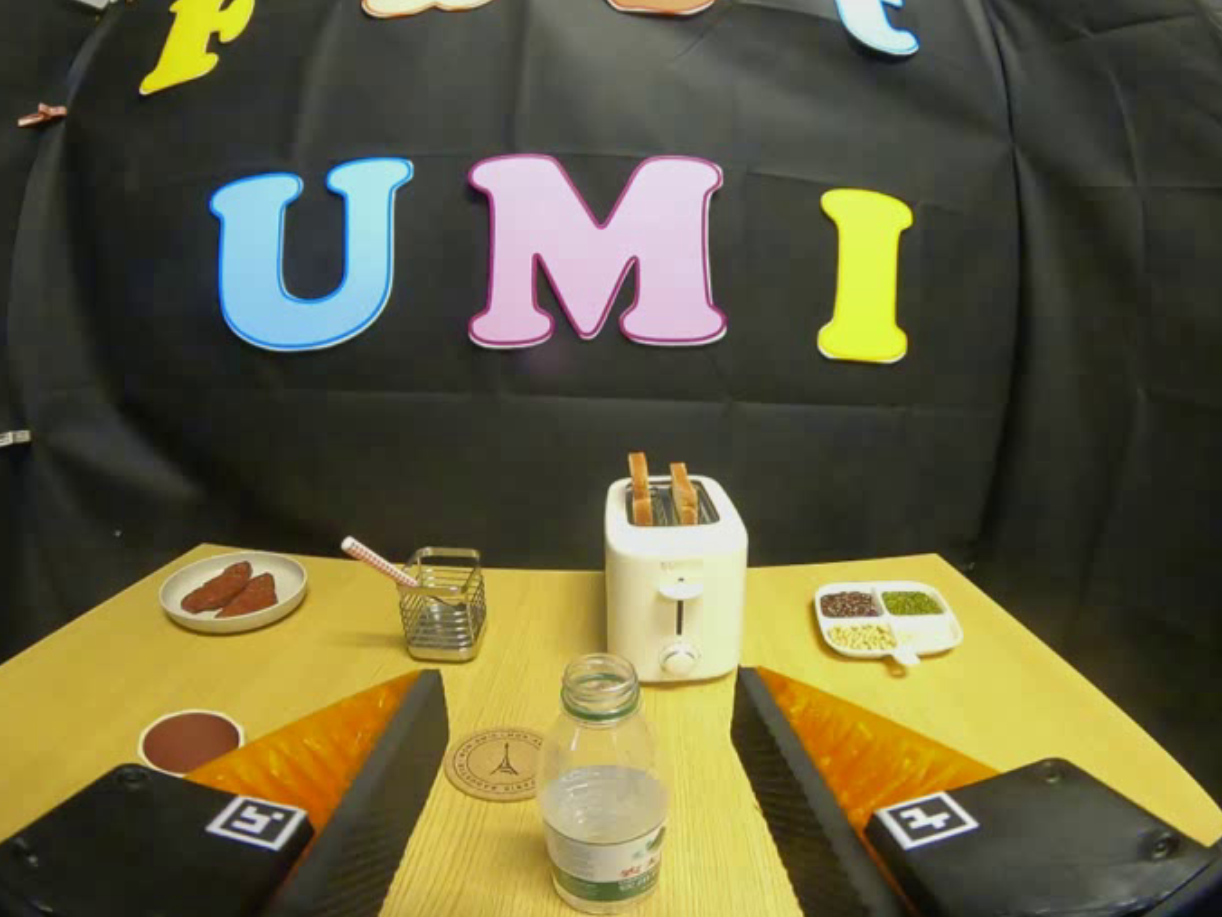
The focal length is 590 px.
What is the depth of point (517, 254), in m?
0.729
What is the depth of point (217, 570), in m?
0.652
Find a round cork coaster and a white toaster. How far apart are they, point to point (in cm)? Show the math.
Round cork coaster: at (494, 758), depth ~ 37.1 cm
White toaster: at (671, 565), depth ~ 45.9 cm
Difference in the image plane ~ 20.4 cm
Depth difference = 45.9 - 37.1 = 8.8 cm
Total distance = sqrt(difference in the image plane**2 + depth difference**2) = sqrt(20.4**2 + 8.8**2) = 22.2 cm
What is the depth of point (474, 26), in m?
0.647
